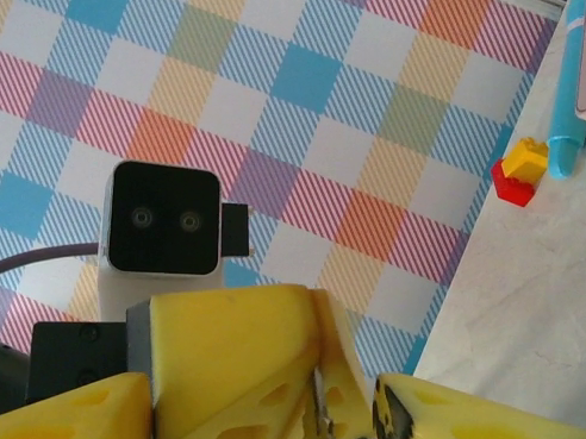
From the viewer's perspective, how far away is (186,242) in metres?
0.173

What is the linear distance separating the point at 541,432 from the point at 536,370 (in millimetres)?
402

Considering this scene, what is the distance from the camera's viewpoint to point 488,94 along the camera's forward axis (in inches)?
29.03

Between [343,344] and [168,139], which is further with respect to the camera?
[168,139]

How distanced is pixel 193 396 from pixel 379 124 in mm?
684

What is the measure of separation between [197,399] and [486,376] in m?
0.469

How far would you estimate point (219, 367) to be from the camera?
0.088 m

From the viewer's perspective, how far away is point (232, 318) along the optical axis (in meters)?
0.092

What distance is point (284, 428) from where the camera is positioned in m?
0.092

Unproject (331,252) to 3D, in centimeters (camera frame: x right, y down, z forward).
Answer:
(5.8, 5.1, 72.6)

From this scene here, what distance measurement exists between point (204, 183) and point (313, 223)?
55.0 centimetres

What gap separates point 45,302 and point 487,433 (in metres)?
0.774

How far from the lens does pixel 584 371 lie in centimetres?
36.7

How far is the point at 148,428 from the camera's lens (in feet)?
0.290

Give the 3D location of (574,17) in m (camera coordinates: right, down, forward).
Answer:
(0.299, -0.216, 0.521)

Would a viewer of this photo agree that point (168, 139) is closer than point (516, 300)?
No

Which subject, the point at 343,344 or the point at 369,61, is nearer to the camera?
the point at 343,344

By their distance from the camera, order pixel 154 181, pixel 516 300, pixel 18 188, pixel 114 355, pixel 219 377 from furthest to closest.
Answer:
pixel 18 188
pixel 516 300
pixel 154 181
pixel 114 355
pixel 219 377

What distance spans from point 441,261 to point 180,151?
435mm

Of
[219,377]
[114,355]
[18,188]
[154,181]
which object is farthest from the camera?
[18,188]

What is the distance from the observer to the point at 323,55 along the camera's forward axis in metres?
0.727

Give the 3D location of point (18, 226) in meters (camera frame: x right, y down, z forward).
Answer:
(-0.438, 0.011, 0.711)

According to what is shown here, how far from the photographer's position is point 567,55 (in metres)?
0.511
